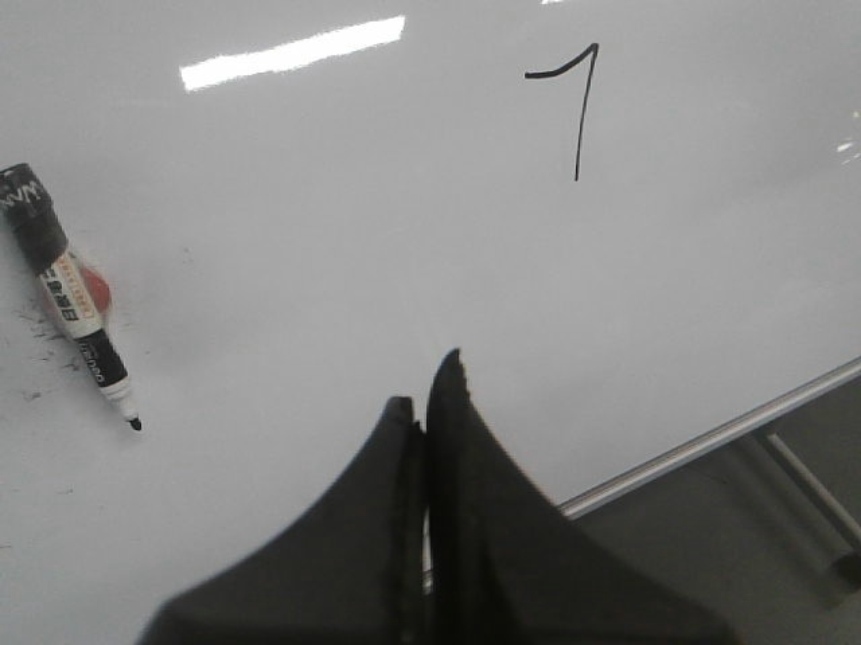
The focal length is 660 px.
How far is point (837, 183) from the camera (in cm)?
50.1
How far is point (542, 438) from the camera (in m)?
0.47
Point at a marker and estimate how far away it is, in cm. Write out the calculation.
Position in the image: (24, 200)
Edge pixels: (8, 168), (129, 422)
Apparent size = √((129 - 8)² + (422 - 168)²) = 281 px
Real size ≈ 13.4 cm
Depth = focal length × real size / apparent size = 660 × 13.4 / 281 = 31.5 cm
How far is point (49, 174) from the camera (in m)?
0.32
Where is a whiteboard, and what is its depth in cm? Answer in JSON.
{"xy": [327, 222], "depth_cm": 37.3}
